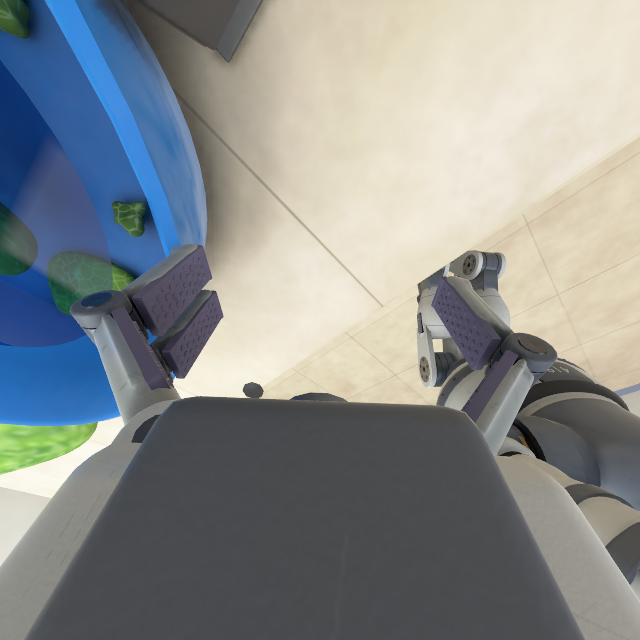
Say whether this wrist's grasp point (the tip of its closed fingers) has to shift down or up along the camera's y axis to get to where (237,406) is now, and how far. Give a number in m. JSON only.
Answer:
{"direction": "down", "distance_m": 0.026}

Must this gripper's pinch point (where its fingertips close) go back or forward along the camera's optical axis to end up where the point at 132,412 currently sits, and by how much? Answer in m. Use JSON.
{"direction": "back", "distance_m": 0.078}

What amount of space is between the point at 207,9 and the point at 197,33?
0.01 meters

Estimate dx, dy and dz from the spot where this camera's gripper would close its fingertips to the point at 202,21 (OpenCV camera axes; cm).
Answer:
(-8.1, -18.2, 2.9)

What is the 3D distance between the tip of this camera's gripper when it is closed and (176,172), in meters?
0.13

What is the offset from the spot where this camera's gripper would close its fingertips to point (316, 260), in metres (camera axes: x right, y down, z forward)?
(-0.008, -0.073, 0.237)

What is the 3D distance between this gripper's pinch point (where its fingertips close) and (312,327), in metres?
0.32

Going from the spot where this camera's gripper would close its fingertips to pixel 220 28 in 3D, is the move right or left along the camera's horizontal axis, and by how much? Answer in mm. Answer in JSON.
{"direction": "left", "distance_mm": 77}

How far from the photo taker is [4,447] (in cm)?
44.4

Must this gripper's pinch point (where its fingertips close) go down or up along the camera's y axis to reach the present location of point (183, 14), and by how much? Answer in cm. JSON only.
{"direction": "up", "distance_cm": 16.6}

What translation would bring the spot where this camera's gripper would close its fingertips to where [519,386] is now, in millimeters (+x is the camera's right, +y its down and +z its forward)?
(60, 39, -56)

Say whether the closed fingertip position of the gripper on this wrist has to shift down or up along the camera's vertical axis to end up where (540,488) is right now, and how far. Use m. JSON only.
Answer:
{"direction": "down", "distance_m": 0.043}

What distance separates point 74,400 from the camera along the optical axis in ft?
1.02

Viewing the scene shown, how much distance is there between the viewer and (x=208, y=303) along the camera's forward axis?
127 mm

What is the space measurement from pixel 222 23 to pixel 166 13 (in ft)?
0.22

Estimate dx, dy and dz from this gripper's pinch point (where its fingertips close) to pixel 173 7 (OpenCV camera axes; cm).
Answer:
(-8.5, -15.8, 0.4)

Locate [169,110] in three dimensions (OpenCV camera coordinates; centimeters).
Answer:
(-11.3, -15.8, 18.1)

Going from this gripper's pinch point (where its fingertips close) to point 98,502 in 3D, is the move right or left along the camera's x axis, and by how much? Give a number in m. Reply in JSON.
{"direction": "left", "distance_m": 0.034}

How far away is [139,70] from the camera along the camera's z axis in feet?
0.46
